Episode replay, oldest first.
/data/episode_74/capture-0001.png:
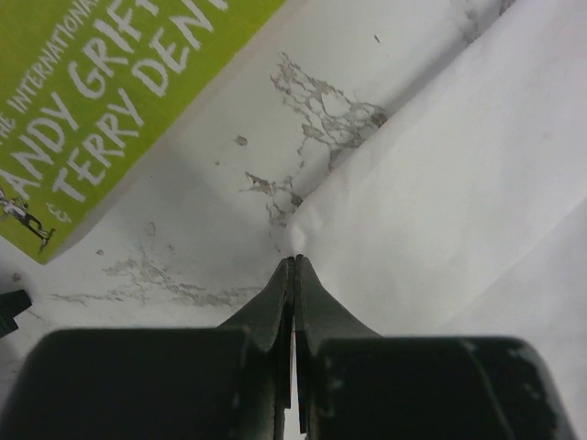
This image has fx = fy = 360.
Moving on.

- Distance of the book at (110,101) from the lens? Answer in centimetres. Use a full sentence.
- The book at (110,101) appears at a camera distance of 9.4 cm.
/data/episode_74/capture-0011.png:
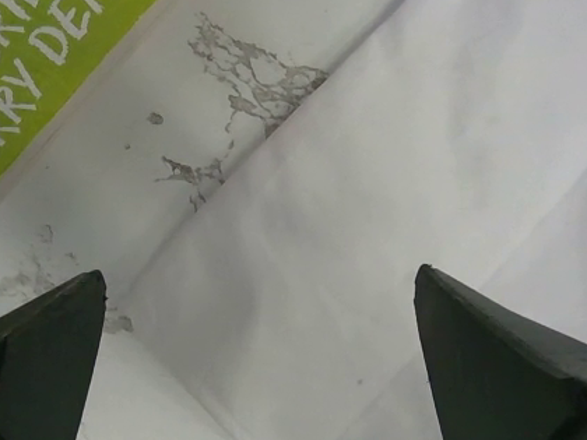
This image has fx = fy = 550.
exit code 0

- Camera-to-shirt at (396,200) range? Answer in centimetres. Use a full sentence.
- The shirt at (396,200) appears at a camera distance of 19.9 cm.
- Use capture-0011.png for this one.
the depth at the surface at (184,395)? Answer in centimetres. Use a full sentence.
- Along the camera's viewing axis, the surface at (184,395) is 20.6 cm out.
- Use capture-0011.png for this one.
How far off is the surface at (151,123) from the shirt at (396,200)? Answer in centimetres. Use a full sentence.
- The shirt at (396,200) and the surface at (151,123) are 9.0 cm apart.
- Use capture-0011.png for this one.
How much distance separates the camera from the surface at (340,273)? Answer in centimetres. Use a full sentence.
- Looking through the camera, the surface at (340,273) is about 20.2 cm away.
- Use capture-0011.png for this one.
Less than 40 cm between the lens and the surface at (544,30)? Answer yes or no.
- yes
